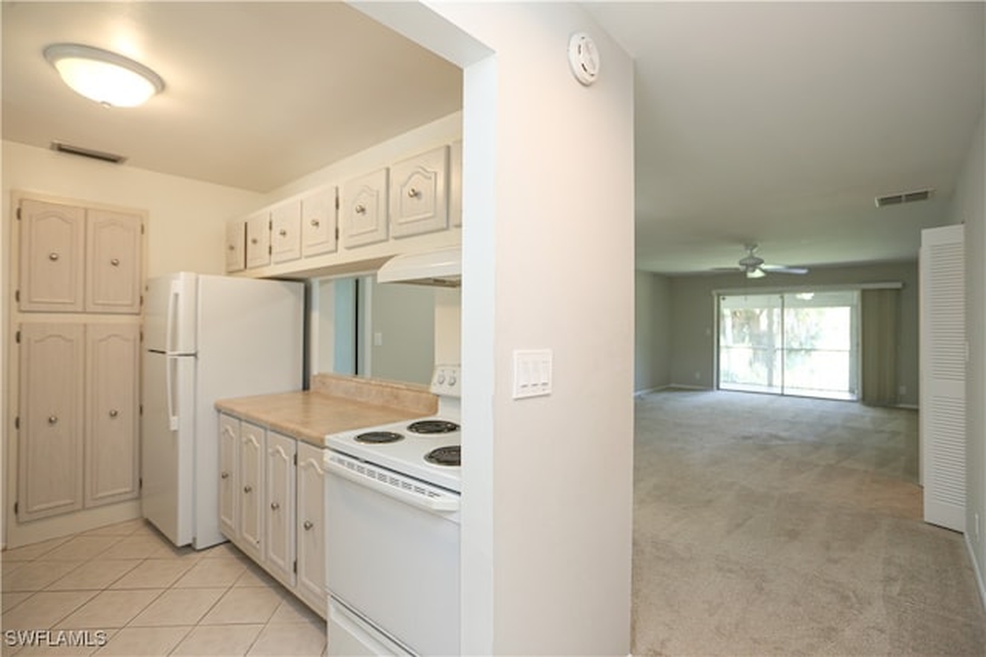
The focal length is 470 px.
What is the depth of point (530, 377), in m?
1.34
